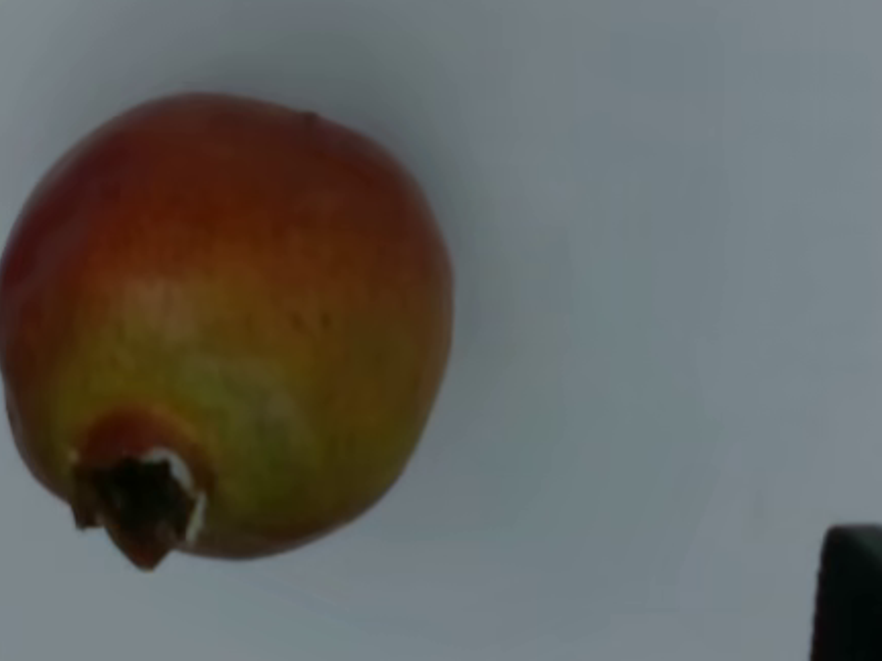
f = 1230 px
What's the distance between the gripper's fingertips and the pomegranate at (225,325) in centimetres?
6.7 cm.

